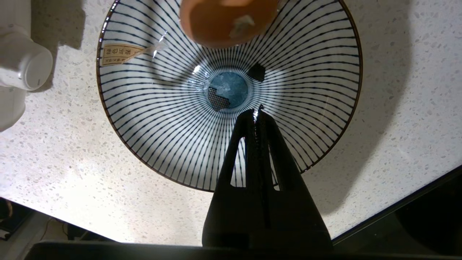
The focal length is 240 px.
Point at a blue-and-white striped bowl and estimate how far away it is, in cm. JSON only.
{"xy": [151, 119], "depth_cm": 19.1}
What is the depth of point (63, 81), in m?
0.192
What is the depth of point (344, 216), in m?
0.278
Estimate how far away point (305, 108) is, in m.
0.193
